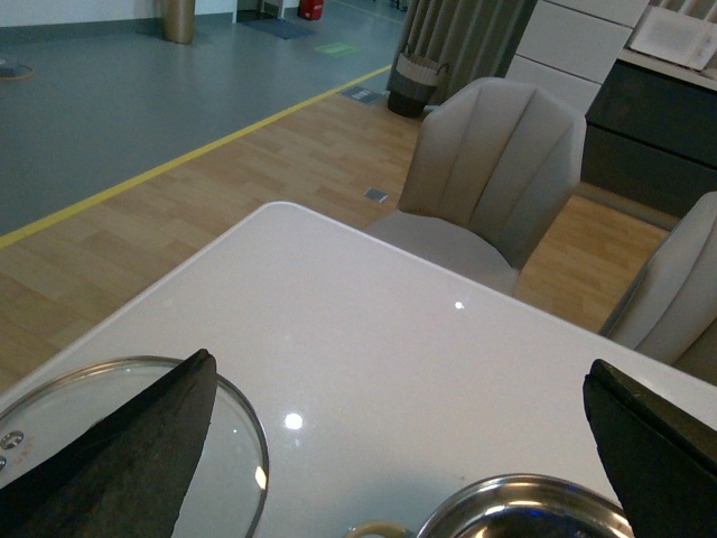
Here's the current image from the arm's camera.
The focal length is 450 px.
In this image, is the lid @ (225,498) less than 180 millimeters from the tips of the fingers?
No
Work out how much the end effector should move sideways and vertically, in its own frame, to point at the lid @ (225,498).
Left: 120 millimeters and down: 283 millimeters
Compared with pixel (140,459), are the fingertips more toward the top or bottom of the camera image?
Top
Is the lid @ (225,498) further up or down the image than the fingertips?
Down
